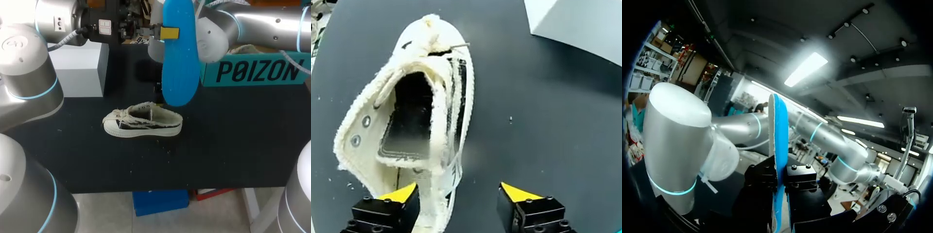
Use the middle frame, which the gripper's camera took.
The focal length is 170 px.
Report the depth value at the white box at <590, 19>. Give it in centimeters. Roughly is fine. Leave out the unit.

17

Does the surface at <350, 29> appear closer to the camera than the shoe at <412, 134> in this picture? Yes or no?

no

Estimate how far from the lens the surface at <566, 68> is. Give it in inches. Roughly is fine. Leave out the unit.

9

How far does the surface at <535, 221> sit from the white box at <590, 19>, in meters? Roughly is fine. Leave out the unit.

0.25

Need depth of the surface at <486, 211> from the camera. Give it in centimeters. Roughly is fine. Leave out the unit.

20

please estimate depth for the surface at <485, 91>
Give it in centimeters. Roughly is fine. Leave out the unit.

22

